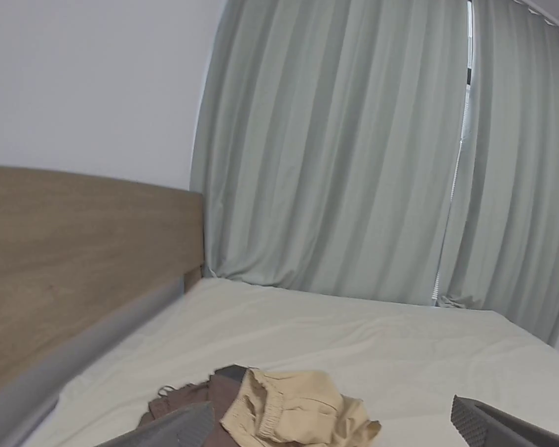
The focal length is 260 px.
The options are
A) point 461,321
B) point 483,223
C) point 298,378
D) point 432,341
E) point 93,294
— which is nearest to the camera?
point 298,378

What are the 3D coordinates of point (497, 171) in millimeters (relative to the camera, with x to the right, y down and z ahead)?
(1320, -392, 1255)

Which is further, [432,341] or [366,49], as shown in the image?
[366,49]

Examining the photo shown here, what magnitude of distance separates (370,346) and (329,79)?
1.38 m

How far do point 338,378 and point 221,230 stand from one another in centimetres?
106.9

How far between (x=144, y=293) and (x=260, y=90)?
3.805 ft

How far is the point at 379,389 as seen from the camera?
0.56m

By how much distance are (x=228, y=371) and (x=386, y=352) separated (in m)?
0.57

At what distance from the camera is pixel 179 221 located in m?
1.17

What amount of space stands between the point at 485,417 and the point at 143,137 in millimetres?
1146

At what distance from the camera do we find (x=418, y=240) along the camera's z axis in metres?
1.39

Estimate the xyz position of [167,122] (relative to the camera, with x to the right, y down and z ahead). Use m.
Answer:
(-0.504, -0.459, 1.120)

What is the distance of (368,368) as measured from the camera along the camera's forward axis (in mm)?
669

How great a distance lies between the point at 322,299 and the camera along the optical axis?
1325 millimetres

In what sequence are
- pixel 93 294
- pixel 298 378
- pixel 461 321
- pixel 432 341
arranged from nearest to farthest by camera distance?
pixel 298 378, pixel 93 294, pixel 432 341, pixel 461 321

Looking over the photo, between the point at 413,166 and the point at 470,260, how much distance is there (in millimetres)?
699

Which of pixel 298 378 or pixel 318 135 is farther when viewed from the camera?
pixel 318 135

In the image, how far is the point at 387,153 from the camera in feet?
4.42

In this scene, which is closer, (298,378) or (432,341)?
(298,378)

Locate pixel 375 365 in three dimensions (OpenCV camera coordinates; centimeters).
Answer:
(29.7, 44.5, 68.7)

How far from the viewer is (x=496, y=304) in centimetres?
134.2

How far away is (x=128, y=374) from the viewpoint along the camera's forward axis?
532mm

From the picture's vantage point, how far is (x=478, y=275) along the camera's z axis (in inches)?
52.18
